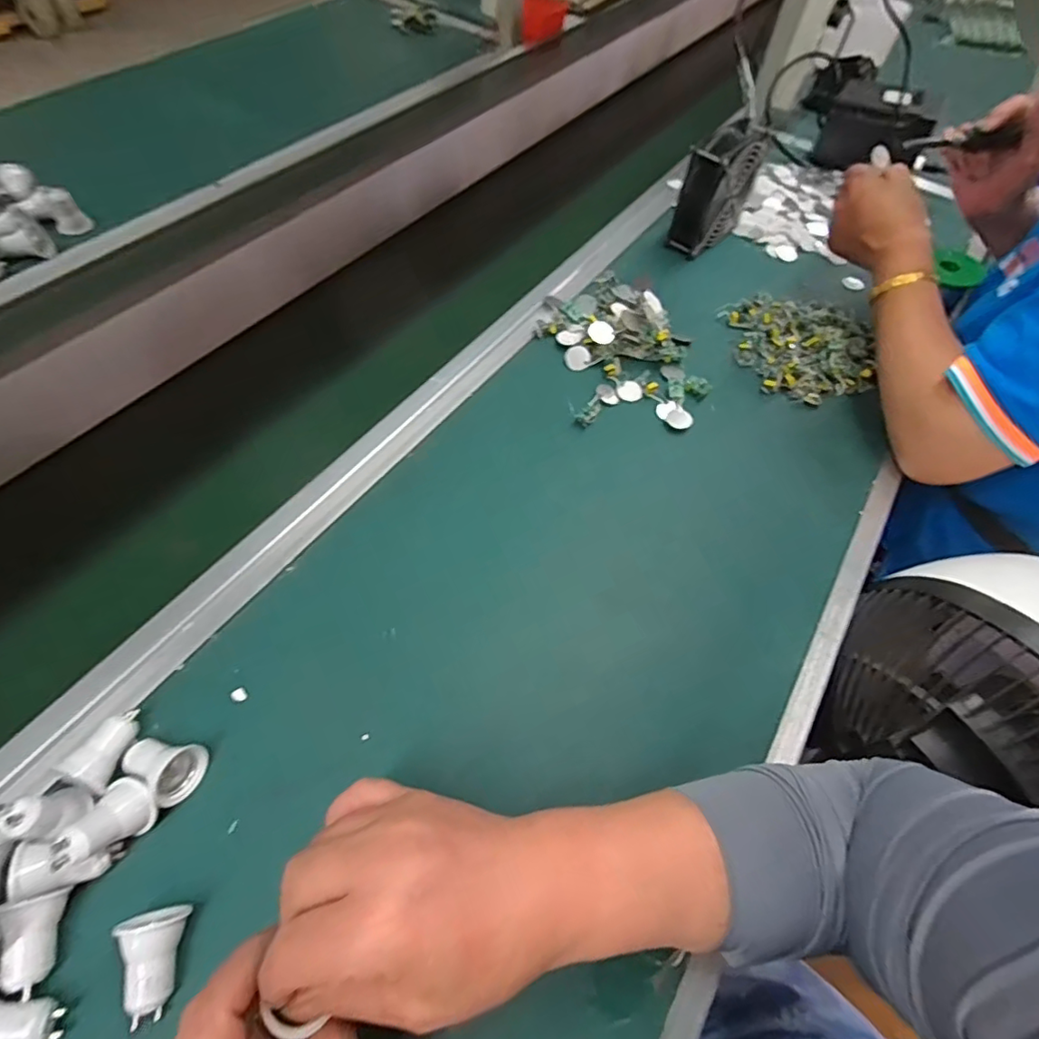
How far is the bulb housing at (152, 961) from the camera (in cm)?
28.9
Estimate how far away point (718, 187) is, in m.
0.646
